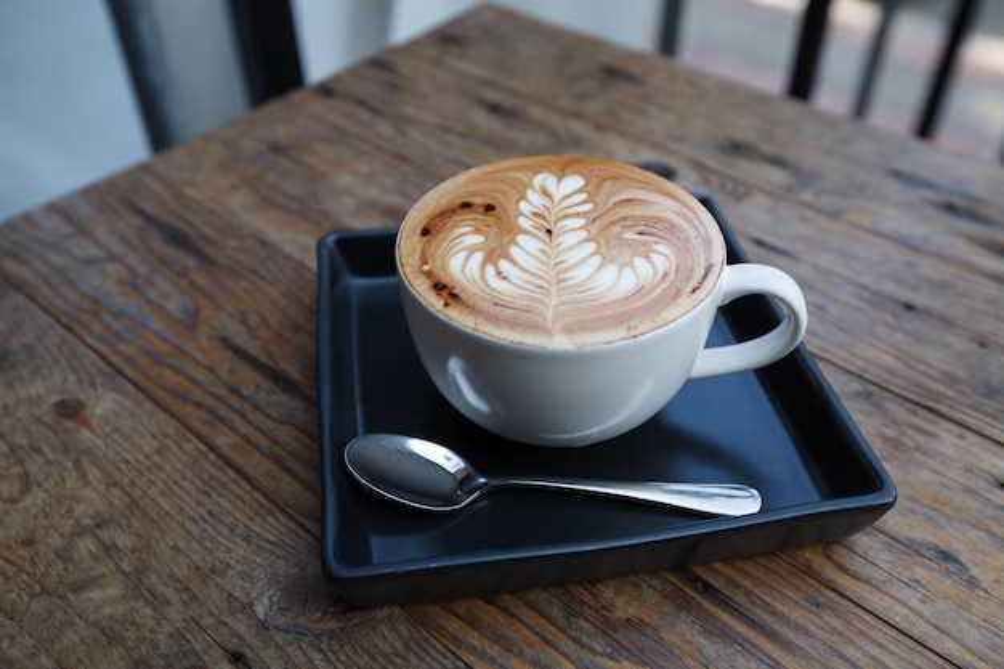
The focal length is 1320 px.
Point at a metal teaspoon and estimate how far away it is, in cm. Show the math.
Position in the image: (467, 485)
Edges: (345, 462), (759, 504)
Size in pixels = √((759 - 345)² + (504 - 462)²) = 416 px
Real size ≈ 12.8 cm
Depth = focal length × real size / size in pixels = 1320 × 12.8 / 416 = 40.6 cm
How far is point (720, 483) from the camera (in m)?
0.417
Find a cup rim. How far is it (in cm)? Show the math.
Position in the image: (574, 347)
Edges: (395, 260), (725, 251)
Size in pixels = √((725 - 395)² + (260 - 251)²) = 330 px
Real size ≈ 10.0 cm
Depth = focal length × real size / size in pixels = 1320 × 10.0 / 330 = 40.0 cm
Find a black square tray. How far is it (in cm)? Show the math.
Position in the image: (568, 530)
Edges: (323, 438), (890, 482)
Size in pixels = √((890 - 323)² + (482 - 438)²) = 569 px
Real size ≈ 18.1 cm
Depth = focal length × real size / size in pixels = 1320 × 18.1 / 569 = 42.0 cm
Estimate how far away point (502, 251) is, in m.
0.412
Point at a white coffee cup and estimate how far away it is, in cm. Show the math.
Position in the image: (579, 369)
Edges: (406, 318), (804, 331)
Size in pixels = √((804 - 406)² + (331 - 318)²) = 398 px
Real size ≈ 12.0 cm
Depth = focal length × real size / size in pixels = 1320 × 12.0 / 398 = 39.8 cm
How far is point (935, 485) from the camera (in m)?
0.434
